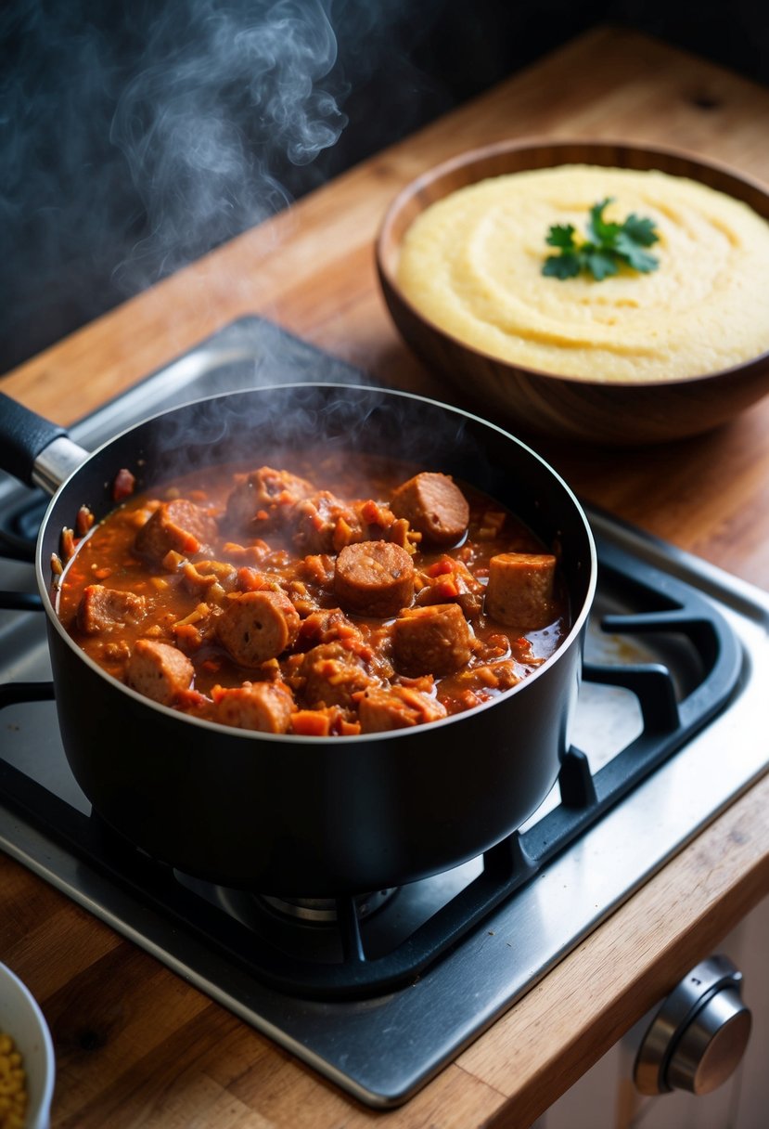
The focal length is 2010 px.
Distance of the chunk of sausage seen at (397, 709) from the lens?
The depth is 63.3cm.

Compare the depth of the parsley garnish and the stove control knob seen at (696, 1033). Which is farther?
Looks like the parsley garnish.

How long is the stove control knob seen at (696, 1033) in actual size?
My estimate is 5.1cm.

